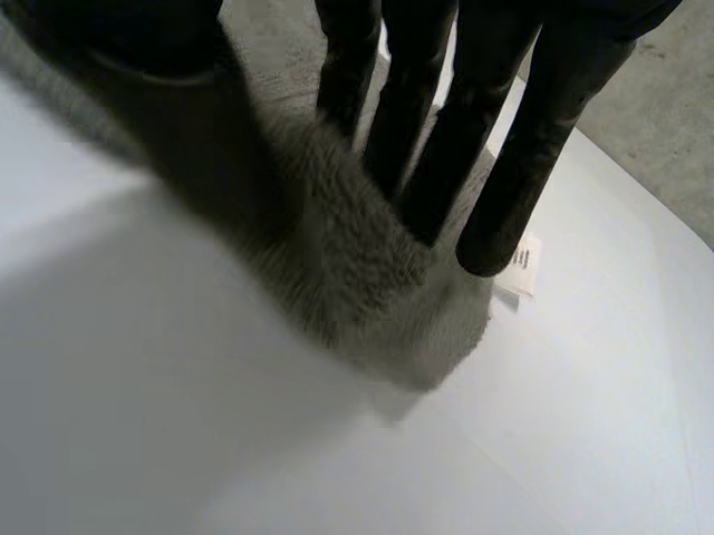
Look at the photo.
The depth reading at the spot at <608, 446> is 0.166 meters.
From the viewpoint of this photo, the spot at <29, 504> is 0.077 meters away.
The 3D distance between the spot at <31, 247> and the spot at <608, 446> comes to 0.197 meters.
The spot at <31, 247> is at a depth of 0.097 meters.
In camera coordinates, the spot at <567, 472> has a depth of 0.147 meters.
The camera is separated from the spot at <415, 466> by 0.118 meters.
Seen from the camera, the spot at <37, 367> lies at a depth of 0.087 meters.
